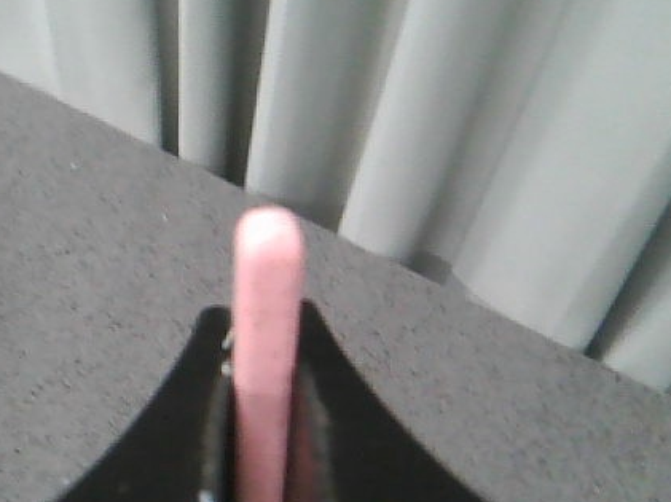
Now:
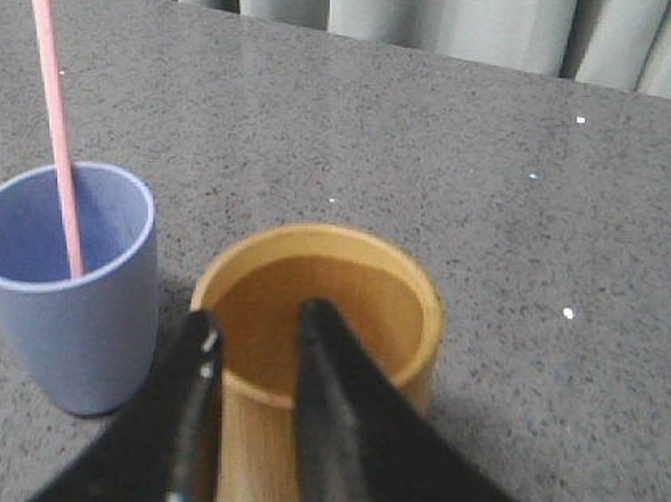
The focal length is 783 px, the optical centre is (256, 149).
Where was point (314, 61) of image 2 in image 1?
[321, 281]
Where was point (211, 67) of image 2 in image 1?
[205, 272]
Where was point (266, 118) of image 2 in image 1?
hidden
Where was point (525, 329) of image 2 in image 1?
out of view
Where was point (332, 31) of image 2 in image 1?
[344, 235]
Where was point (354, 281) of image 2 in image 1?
out of view
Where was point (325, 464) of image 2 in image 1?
on the gripper
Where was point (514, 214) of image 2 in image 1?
out of view
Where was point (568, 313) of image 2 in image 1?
out of view
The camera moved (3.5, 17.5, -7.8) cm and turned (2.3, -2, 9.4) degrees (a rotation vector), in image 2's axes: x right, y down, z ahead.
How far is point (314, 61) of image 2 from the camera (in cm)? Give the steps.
In image 1: (321, 281)
Lens distortion: small
Without the rotation = (321, 281) rotated by (-2.3, 2, -9.4) degrees = (373, 299)
Shift in y = 299 - 61 = 238 px
Pixels from centre = 299 - 149 = 150 px
Depth = (focal length * move down - pixels from centre * move ahead) / shift = (783 * 17.5 - 150 * (-7.8)) / 238 = (13702.5 - (-1170)) / 238 = 14872.5 / 238 = 62.5 cm
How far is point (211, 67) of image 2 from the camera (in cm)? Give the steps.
In image 1: (205, 272)
Lens distortion: small
Without the rotation = (205, 272) rotated by (-2.3, 2, -9.4) degrees = (255, 309)
Shift in y = 309 - 67 = 242 px
Pixels from centre = 309 - 149 = 160 px
Depth = (focal length * move down - pixels from centre * move ahead) / shift = (783 * 17.5 - 160 * (-7.8)) / 242 = (13702.5 - (-1248)) / 242 = 14950.5 / 242 = 61.8 cm
